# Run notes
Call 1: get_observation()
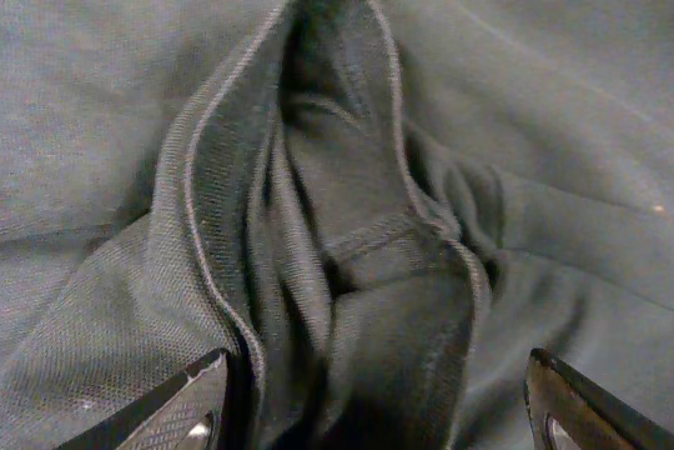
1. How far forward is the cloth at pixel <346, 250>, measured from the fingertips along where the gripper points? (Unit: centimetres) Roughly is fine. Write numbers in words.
four centimetres
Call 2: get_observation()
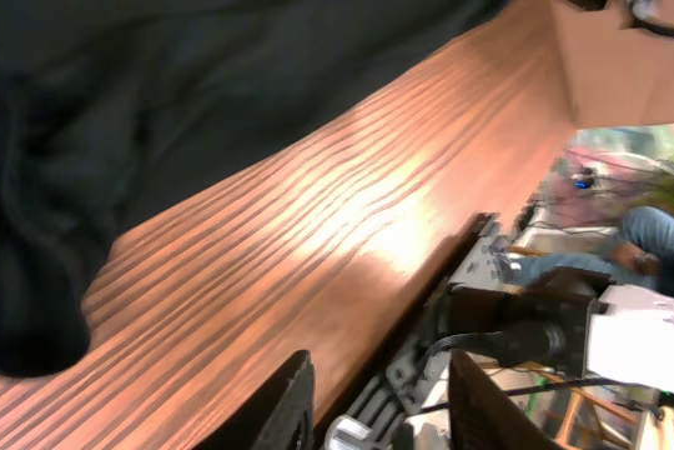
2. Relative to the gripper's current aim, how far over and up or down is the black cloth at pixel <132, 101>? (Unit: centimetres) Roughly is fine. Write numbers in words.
left by fourteen centimetres / up by four centimetres
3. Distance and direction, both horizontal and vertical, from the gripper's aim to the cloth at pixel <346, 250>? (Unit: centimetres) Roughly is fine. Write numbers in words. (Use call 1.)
left by one centimetre / up by one centimetre
